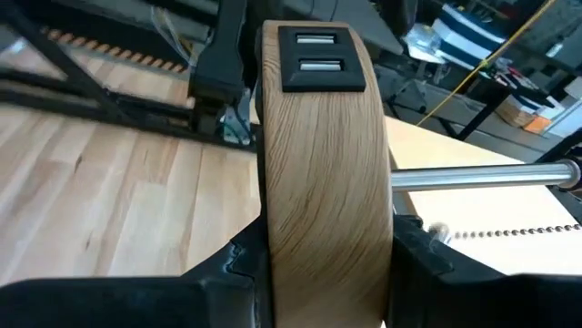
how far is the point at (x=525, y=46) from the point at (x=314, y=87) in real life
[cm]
440.0
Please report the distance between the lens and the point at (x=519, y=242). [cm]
76.4
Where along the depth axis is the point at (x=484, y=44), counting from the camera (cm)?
195.8
